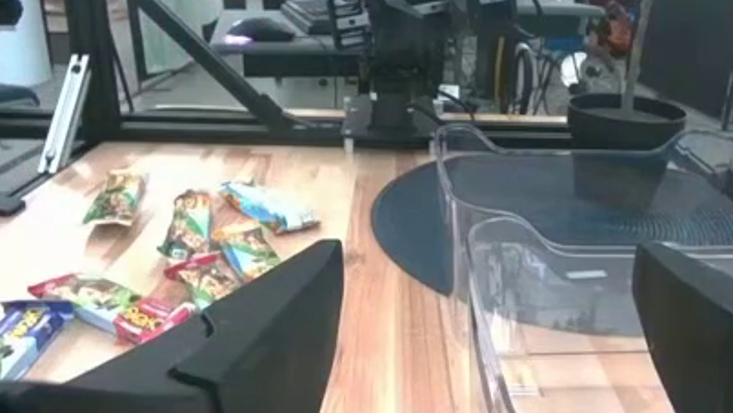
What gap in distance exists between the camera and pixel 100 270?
19.16 inches

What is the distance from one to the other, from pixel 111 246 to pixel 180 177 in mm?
161

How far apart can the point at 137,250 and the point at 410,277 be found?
0.229 metres

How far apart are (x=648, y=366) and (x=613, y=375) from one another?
27 millimetres

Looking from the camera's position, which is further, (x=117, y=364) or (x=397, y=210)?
(x=397, y=210)

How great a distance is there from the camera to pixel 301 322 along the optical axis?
0.277 feet

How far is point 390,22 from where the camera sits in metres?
0.569

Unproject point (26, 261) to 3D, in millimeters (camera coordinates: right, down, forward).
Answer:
(-265, 41, 500)

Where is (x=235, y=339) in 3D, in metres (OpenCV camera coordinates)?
(-0.015, 0.015, 0.071)

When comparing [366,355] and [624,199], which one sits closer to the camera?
[366,355]

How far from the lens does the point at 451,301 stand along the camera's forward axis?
1.443 feet

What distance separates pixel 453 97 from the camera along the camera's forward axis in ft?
2.619

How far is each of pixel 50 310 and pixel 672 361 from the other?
41.2 centimetres

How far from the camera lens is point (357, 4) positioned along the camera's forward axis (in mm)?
565

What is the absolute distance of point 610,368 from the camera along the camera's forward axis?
1.209 ft

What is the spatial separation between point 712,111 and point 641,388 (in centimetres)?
421.5

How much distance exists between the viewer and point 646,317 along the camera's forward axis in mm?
97

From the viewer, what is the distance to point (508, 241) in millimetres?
319

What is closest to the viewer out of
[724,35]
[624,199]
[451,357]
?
[451,357]

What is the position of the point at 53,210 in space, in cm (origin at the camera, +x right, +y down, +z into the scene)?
(-29.1, 0.2, 59.1)

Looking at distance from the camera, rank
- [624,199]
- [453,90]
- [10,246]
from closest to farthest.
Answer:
[10,246] < [624,199] < [453,90]

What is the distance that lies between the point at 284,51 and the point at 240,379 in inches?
41.39

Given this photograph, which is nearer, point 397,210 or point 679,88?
point 397,210
